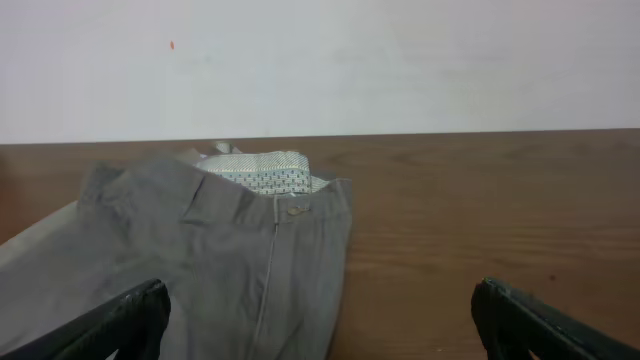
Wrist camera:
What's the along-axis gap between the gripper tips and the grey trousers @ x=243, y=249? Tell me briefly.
Around 0.164 meters forward.

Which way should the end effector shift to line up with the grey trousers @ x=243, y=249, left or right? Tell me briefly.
The answer is left.

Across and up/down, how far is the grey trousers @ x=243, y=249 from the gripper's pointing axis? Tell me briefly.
Shift 0.070 meters left and 0.112 meters down.

